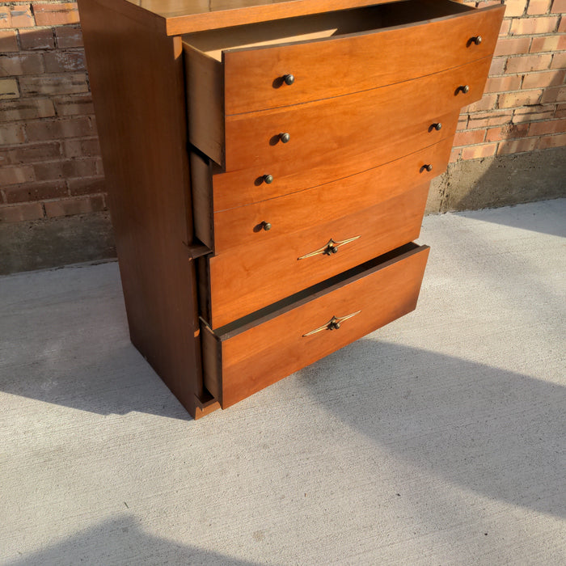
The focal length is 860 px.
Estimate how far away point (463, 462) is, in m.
2.705
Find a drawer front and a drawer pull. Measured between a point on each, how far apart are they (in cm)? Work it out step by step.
Drawer front: at (347, 120), depth ≈ 232.7 cm
Drawer pull: at (328, 248), depth ≈ 267.0 cm
Difference in the image plane ≈ 33.7 cm
Depth difference = 267.0 - 232.7 = 34.3 cm
Straight-line distance = sqrt(difference in the image plane^2 + depth difference^2) = sqrt(33.7^2 + 34.3^2) = 48.1 cm
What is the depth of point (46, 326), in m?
3.168
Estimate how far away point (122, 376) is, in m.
2.960
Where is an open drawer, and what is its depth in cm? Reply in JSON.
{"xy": [310, 324], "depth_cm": 276.1}
